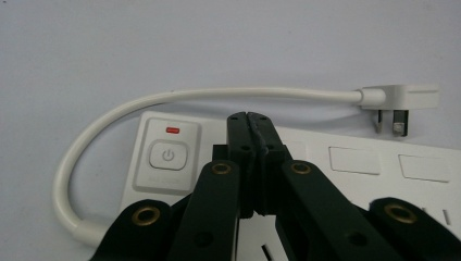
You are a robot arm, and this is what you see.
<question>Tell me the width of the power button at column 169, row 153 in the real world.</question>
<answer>1.8 centimeters.</answer>
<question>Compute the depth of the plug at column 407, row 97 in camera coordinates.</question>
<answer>14.5 centimeters.</answer>
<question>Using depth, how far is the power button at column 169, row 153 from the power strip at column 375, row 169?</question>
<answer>11.4 centimeters.</answer>
